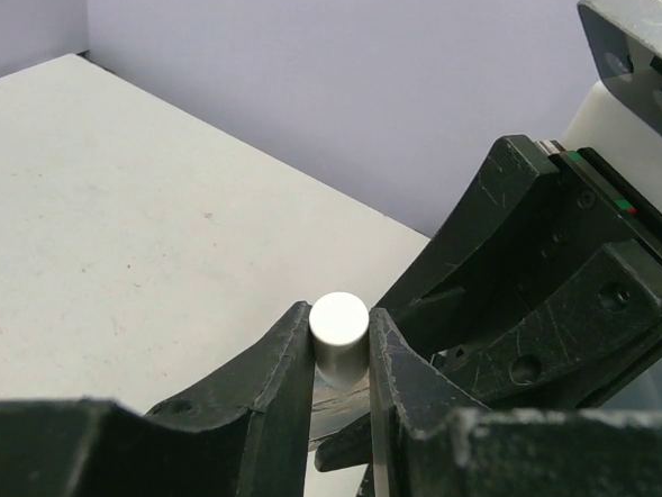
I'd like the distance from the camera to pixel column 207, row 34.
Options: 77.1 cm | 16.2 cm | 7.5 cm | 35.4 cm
77.1 cm
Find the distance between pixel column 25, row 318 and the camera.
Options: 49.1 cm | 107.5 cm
49.1 cm
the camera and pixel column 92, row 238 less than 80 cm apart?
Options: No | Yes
Yes
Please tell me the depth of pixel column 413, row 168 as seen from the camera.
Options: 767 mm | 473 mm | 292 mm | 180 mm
767 mm
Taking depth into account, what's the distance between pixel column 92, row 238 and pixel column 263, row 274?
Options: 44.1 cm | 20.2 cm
20.2 cm
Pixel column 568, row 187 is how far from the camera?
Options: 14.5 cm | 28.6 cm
14.5 cm
